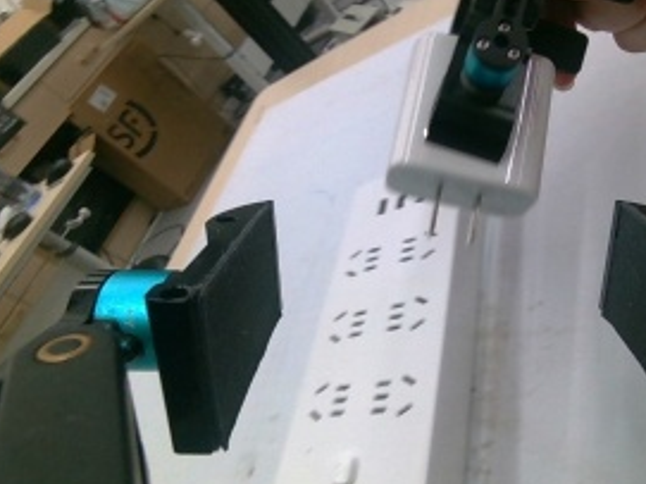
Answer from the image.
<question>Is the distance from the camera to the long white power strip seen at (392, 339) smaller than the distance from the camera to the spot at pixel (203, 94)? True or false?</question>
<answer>True.</answer>
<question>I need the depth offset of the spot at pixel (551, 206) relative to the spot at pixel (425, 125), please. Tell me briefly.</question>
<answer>By about 4.7 in.</answer>
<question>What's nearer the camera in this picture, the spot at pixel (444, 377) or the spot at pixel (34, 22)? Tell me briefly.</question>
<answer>The spot at pixel (444, 377), it seems.</answer>
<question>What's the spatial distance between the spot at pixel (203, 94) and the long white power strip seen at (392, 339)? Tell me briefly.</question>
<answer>Estimated: 114.1 in.</answer>
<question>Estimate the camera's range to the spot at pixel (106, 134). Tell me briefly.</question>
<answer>100.0 in from the camera.</answer>
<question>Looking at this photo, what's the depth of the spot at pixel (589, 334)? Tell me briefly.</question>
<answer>About 8.5 in from the camera.</answer>
